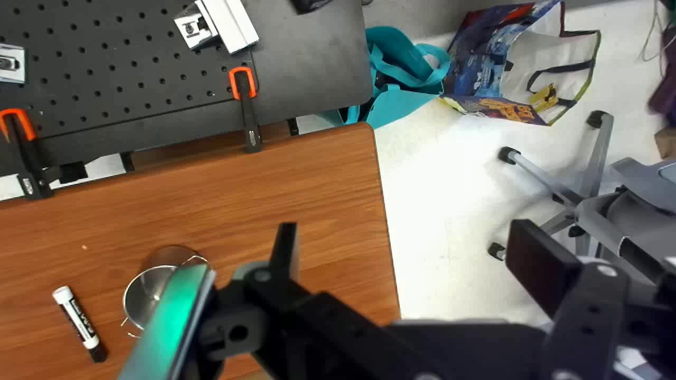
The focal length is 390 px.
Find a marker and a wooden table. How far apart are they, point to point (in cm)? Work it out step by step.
Marker: pixel (79, 319), depth: about 50.7 cm
Wooden table: pixel (184, 211), depth: about 51.3 cm
Offset across the image: about 19.5 cm
Depth offset = 51.3 - 50.7 = 0.6 cm
Distance = sqrt(offset across the image^2 + depth offset^2) = sqrt(19.5^2 + 0.6^2) = 19.5 cm
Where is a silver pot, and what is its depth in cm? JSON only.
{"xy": [141, 298], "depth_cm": 49.8}
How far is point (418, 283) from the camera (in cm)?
152.9
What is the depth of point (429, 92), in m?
1.022
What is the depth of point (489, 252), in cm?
154.9
